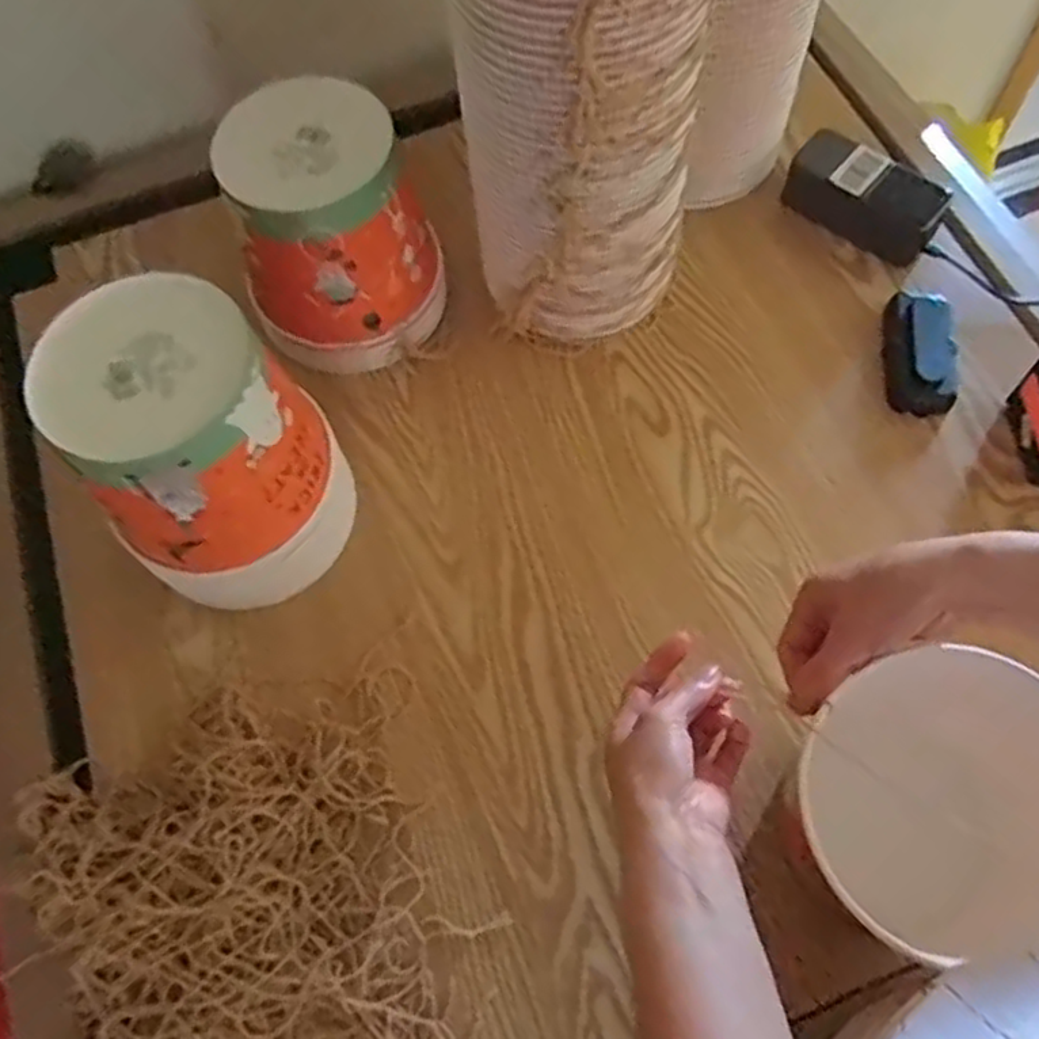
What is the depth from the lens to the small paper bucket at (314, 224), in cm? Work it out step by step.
Opposite edges: (281, 80), (379, 370)
Real size across the line of sight: about 24.1 cm
Size in pixels = sqrt((379 - 281)^2 + (370 - 80)^2) = 306 px
Focal length: about 860 px
Depth = focal length * real size / size in pixels = 860 * 24.1 / 306 = 67.7 cm
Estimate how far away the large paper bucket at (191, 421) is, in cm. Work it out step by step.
Opposite edges: (87, 292), (307, 588)
Real size across the line of sight: about 24.9 cm
Size in pixels = sqrt((307 - 87)^2 + (588 - 292)^2) = 369 px
Depth = focal length * real size / size in pixels = 860 * 24.9 / 369 = 58.0 cm
